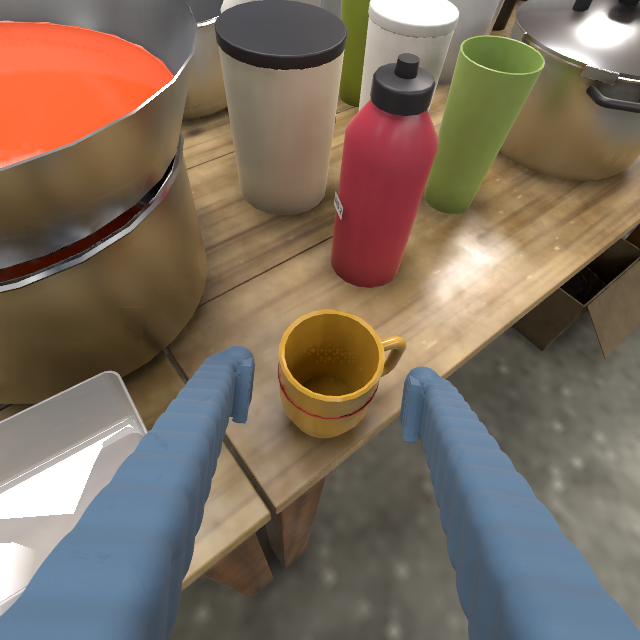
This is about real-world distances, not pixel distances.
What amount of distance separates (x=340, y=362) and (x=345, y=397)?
9.4cm

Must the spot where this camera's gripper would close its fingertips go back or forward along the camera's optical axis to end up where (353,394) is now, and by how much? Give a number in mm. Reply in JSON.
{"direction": "back", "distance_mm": 21}

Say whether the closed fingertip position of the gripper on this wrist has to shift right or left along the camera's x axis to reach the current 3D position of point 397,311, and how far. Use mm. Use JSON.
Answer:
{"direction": "right", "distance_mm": 75}

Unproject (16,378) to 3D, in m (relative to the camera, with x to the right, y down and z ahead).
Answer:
(-0.223, 0.043, 0.310)

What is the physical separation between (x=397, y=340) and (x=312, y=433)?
98mm

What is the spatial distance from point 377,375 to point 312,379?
0.11 m

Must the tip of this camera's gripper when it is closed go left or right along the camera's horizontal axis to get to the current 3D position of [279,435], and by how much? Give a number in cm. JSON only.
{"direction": "left", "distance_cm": 3.9}

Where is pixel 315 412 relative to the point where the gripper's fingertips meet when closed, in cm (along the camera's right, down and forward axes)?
(-0.9, 1.4, -0.5)

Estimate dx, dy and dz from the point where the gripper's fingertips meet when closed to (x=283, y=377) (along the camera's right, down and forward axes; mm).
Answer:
(-31, -11, -7)

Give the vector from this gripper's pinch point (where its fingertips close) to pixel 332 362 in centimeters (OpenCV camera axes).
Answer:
(0.6, -1.3, 7.3)

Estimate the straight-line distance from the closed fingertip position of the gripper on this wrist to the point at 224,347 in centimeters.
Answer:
14.1

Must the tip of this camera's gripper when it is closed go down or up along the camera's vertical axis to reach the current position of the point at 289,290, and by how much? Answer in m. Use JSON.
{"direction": "up", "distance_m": 0.081}

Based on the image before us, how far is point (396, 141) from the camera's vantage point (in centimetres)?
32.2

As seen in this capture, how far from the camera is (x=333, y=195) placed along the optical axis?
0.54m

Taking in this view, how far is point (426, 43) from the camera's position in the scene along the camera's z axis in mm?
451

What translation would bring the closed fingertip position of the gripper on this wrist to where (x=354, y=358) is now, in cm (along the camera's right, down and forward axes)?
(2.3, -1.8, 5.3)

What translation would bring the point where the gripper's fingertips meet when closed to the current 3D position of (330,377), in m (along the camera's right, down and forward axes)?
(0.004, 0.002, 0.084)

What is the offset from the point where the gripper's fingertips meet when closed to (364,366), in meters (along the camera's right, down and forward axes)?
(0.031, -0.013, 0.044)

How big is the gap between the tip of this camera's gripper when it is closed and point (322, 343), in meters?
0.06

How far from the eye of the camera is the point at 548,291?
0.47 m
